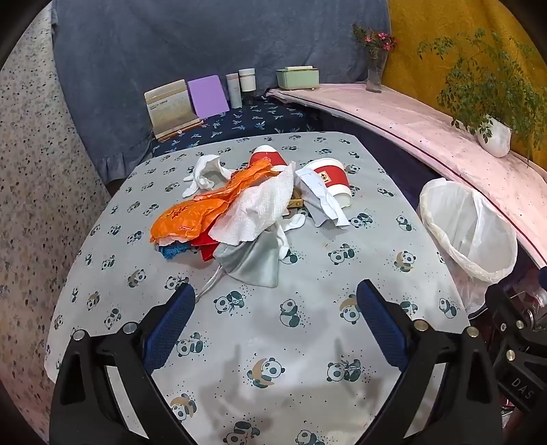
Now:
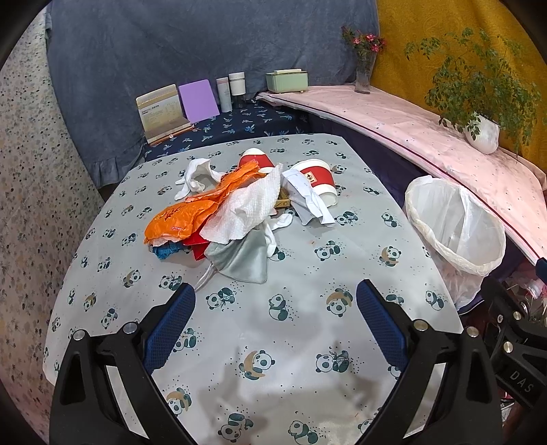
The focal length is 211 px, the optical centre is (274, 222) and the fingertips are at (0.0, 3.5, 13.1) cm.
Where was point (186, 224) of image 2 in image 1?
[194, 223]
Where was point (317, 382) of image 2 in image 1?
[327, 391]
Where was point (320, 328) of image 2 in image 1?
[332, 335]
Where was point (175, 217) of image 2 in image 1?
[182, 216]
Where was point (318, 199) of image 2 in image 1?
[332, 200]
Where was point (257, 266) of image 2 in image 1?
[269, 269]
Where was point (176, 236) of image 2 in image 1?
[184, 236]
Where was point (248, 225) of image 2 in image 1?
[260, 226]
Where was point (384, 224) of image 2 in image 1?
[399, 227]
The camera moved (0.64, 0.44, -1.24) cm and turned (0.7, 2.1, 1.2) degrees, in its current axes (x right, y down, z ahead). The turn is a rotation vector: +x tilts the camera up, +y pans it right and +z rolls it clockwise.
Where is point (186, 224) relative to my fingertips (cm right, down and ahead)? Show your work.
In image 1: (194, 223)
Lens distortion: small
Without the rotation = (194, 223) rotated by (-0.7, -2.1, -1.2) degrees = (185, 227)
Disparity in y = 227 - 224 = 3 px, too small to triangulate
Estimated depth ≈ 25.3 cm
Right of the camera ≈ -11.3 cm
Down from the camera ≈ 0.3 cm
Offset = (right, down, depth) - fingertips = (-11.3, 0.3, 25.3) - (0.0, 3.5, 13.1) = (-11.3, -3.2, 12.2) cm
Between the fingers? no
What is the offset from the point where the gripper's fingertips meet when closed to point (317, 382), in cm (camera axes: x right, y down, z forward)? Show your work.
In image 1: (327, 391)
Lens distortion: too large to triangulate
Estimated depth ≈ 16.0 cm
Right of the camera ≈ 4.2 cm
Down from the camera ≈ 15.8 cm
Offset = (right, down, depth) - fingertips = (4.2, 15.8, 16.0) - (0.0, 3.5, 13.1) = (4.2, 12.3, 2.9) cm
Between the fingers? no
